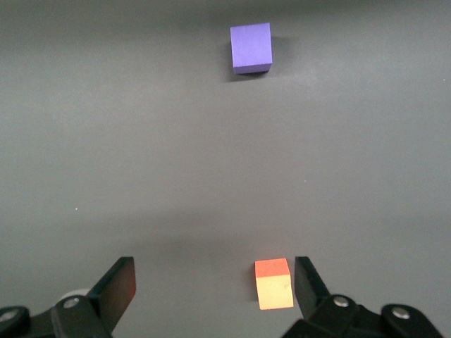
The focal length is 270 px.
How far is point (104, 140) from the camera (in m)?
0.516
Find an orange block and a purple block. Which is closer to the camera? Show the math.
Orange block: pixel (273, 277), depth ≈ 47.5 cm
Purple block: pixel (251, 39), depth ≈ 41.9 cm
Compare the depths: 41.9 < 47.5
Answer: purple block
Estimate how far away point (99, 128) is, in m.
0.513
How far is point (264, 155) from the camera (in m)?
0.499
